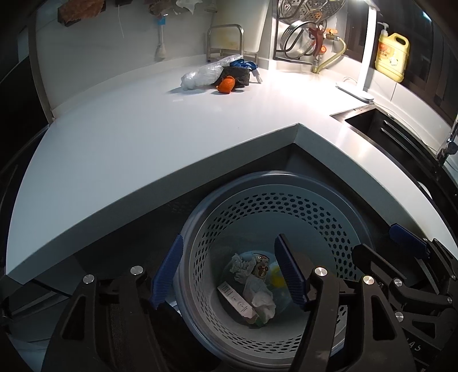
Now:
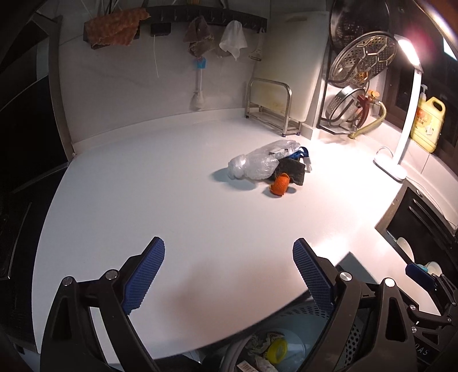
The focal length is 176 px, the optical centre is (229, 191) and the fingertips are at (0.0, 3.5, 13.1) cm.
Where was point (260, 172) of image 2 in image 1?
[207, 76]
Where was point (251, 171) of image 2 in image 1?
[200, 78]
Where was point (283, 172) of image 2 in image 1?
[228, 75]
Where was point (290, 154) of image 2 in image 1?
[233, 61]
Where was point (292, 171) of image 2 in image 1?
[238, 75]
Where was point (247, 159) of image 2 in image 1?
[196, 72]
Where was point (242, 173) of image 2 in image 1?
[193, 82]
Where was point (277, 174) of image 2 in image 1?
[224, 78]
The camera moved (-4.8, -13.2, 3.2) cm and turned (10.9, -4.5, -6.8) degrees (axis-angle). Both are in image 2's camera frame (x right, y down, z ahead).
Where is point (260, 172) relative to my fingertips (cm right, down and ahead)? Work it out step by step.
Match in image 1: (207, 76)
Lens distortion: too large to triangulate
Estimated depth ~ 28.7 cm
Right of the camera = (x - centre x) * depth / focal length = (260 - 229) * 28.7 / 176 = 5.1 cm
Down from the camera = (y - centre y) * depth / focal length = (172 - 191) * 28.7 / 176 = -3.1 cm
Offset = (right, down, depth) - fingertips = (5.1, -3.1, 28.7) - (0.0, 3.5, 13.1) = (5.1, -6.6, 15.6) cm
Would the fingertips close on that exact spot? no
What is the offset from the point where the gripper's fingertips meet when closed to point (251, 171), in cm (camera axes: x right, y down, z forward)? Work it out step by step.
Match in image 1: (200, 78)
Lens distortion: too large to triangulate
Estimated depth ~ 29.5 cm
Right of the camera = (x - centre x) * depth / focal length = (251 - 229) * 29.5 / 176 = 3.7 cm
Down from the camera = (y - centre y) * depth / focal length = (171 - 191) * 29.5 / 176 = -3.4 cm
Offset = (right, down, depth) - fingertips = (3.7, -3.4, 29.5) - (0.0, 3.5, 13.1) = (3.7, -6.9, 16.4) cm
Would the fingertips close on that exact spot? no
